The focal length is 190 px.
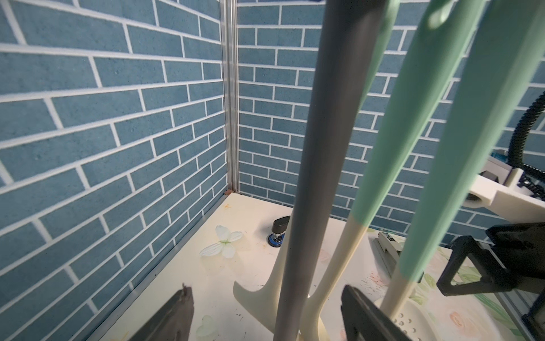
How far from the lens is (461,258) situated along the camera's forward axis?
0.808ft

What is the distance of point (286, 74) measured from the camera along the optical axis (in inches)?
19.94

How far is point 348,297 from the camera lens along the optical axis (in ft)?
0.290

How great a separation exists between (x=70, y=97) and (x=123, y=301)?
345mm

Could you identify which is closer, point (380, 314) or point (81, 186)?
point (380, 314)

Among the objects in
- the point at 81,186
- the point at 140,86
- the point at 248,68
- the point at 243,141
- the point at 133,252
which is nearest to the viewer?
the point at 81,186

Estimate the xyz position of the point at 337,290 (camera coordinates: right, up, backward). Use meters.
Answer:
(0.149, -0.211, -0.398)

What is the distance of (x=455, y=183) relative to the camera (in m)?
0.068

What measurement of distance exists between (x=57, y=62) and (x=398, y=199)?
29.07 inches

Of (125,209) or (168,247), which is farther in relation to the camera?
(168,247)

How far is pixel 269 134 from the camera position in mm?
596

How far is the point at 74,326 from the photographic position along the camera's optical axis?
0.962 ft

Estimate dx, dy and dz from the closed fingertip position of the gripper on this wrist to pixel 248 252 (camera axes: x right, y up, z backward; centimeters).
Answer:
(-4.4, -10.9, -37.1)

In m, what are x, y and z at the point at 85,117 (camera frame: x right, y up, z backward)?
(-0.238, 0.081, -0.251)

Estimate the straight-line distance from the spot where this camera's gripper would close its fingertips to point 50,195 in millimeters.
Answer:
303

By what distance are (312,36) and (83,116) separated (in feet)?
1.557

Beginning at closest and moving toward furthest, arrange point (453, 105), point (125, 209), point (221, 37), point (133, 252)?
point (453, 105) → point (125, 209) → point (133, 252) → point (221, 37)

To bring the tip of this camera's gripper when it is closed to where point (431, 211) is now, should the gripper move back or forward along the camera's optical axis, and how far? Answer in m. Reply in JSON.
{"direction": "back", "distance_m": 0.018}

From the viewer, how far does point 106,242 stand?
0.313 metres

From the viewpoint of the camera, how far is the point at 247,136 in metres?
0.621

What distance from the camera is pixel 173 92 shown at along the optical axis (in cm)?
37.3

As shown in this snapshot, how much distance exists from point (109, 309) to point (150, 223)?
15.2 centimetres

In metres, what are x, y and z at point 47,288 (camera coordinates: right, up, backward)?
(-0.290, -0.130, -0.251)

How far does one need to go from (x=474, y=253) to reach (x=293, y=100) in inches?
17.92

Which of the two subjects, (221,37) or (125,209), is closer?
(125,209)

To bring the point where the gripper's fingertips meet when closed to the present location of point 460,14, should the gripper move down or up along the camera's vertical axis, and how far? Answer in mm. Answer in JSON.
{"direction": "up", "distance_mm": 100}

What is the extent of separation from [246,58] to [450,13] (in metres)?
0.538
